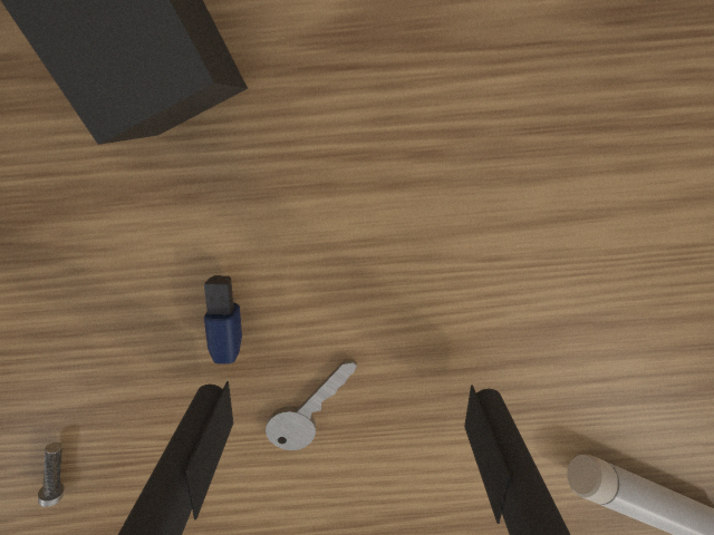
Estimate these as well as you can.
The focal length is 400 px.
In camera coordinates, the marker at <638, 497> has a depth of 16.8 cm.
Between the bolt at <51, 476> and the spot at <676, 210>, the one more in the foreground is the spot at <676, 210>.
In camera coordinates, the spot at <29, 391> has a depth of 16.3 cm.
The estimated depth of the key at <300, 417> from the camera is 16.6 cm.
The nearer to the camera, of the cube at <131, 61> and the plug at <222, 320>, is the cube.
